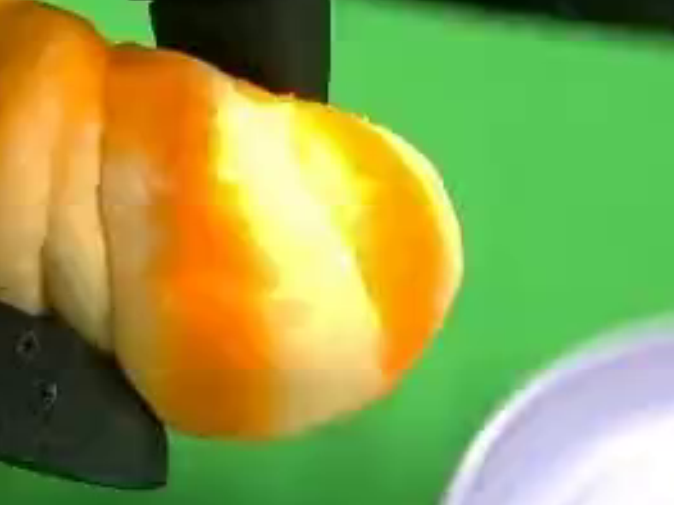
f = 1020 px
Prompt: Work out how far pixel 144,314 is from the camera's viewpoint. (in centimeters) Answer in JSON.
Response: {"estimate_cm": 11.1}

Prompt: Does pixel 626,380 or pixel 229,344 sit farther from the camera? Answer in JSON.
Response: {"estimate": "pixel 626,380"}

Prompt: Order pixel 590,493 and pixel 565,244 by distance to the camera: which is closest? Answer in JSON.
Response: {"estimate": "pixel 590,493"}

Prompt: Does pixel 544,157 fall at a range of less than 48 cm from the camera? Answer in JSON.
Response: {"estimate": true}

